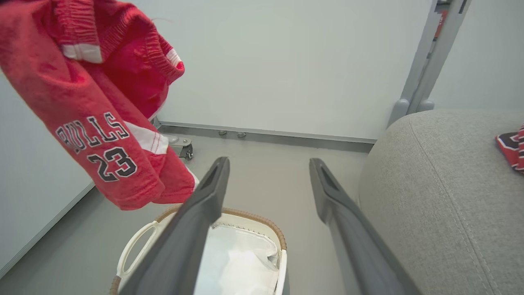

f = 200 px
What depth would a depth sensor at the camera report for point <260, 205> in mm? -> 613 mm
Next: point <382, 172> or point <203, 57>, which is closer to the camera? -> Point <382, 172>
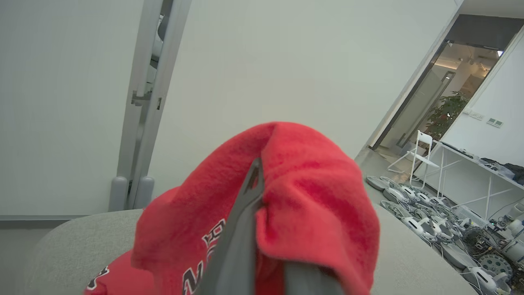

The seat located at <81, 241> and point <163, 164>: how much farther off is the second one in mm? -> 341 mm
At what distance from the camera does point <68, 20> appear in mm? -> 361 mm
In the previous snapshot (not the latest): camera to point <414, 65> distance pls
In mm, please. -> 531 mm
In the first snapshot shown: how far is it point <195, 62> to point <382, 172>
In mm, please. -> 637 mm
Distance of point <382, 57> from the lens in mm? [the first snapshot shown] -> 538 mm
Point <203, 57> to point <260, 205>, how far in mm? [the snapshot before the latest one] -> 509 mm
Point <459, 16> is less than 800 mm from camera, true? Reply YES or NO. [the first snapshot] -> YES
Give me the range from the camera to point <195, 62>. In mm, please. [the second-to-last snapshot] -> 679 mm
